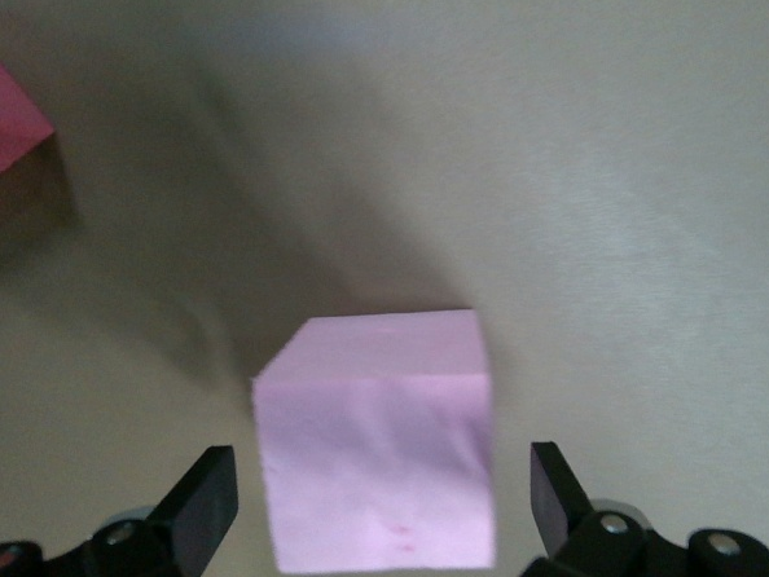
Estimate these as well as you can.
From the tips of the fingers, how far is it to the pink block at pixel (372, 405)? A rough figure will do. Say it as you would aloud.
Forty-four millimetres.
